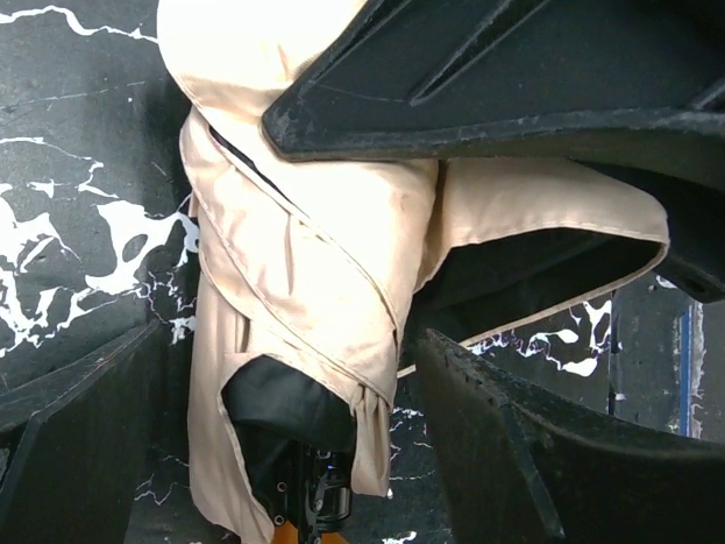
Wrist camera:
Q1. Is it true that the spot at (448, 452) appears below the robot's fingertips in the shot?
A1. yes

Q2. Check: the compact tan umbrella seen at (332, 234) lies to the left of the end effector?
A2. no

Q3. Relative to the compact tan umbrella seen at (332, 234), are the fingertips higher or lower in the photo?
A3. lower

